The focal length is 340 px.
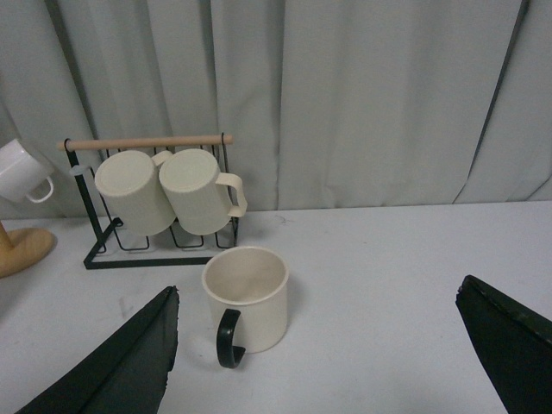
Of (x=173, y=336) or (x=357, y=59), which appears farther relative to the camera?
(x=357, y=59)

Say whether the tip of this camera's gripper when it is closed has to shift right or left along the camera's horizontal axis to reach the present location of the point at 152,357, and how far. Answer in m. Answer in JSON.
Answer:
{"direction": "left", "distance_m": 0.039}

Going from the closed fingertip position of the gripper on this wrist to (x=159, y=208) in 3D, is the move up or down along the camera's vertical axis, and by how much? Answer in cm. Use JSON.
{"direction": "up", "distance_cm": 2.6}

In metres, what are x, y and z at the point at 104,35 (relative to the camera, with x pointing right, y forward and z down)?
(-0.223, 0.442, -0.228)

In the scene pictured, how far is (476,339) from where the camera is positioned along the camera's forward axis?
88 millimetres

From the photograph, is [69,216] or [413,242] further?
[69,216]

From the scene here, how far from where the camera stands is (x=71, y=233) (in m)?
0.59

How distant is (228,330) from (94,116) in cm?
40.1

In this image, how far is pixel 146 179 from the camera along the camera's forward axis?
0.42 metres

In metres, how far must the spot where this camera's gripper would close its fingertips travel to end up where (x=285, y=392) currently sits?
0.29

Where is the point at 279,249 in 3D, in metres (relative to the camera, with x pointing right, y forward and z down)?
(0.004, 0.540, 0.060)

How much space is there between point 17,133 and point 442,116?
65.5cm

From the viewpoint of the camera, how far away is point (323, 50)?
0.46 meters

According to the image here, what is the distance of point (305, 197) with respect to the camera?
0.62 metres

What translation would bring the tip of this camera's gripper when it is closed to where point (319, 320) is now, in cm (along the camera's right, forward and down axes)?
(4.5, 31.8, 11.1)

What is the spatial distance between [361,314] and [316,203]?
0.25 m

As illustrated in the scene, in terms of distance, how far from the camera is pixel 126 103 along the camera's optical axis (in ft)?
1.62

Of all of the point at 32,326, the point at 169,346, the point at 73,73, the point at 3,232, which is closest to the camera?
the point at 169,346

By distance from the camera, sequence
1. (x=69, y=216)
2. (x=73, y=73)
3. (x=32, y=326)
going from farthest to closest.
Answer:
(x=69, y=216)
(x=73, y=73)
(x=32, y=326)

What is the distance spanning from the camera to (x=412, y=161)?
577mm

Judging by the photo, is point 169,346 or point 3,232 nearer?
point 169,346

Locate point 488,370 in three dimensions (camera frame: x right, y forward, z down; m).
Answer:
(0.053, 0.085, 0.040)

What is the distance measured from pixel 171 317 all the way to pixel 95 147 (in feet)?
1.44

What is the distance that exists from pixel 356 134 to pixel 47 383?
50.9 cm

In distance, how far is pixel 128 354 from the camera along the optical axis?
0.08 meters

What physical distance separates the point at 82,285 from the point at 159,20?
1.223 feet

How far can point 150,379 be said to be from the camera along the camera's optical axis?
84 millimetres
